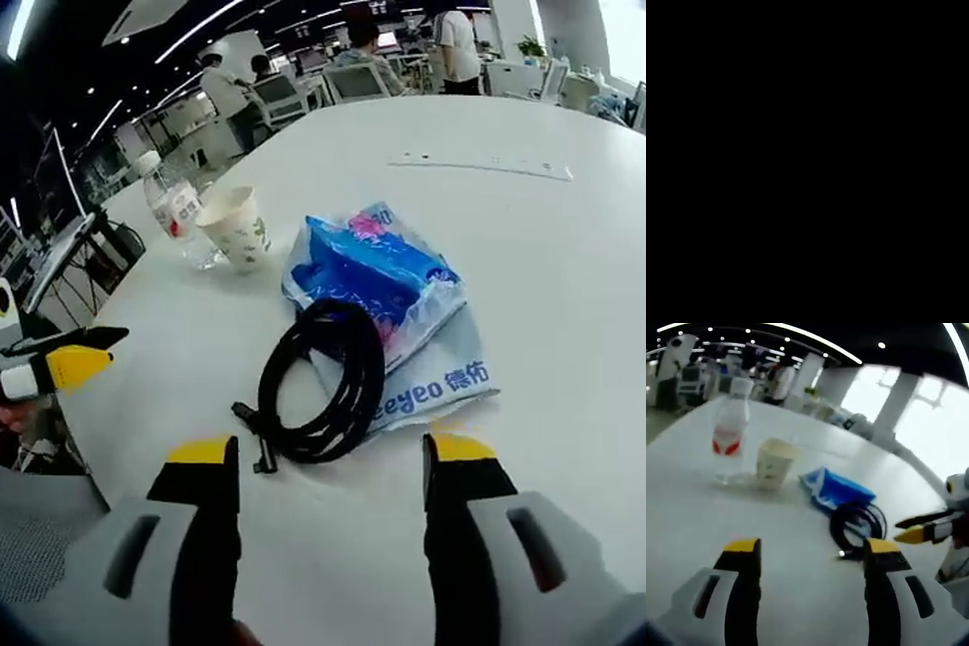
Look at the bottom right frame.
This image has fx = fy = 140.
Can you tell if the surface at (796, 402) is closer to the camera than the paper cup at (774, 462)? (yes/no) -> No
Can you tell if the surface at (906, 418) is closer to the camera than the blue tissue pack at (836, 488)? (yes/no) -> No
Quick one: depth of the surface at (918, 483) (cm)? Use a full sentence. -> In camera coordinates, the surface at (918, 483) has a depth of 97.4 centimetres.
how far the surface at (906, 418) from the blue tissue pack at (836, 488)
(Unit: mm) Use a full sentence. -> The actual distance between the surface at (906, 418) and the blue tissue pack at (836, 488) is close to 2959 millimetres.
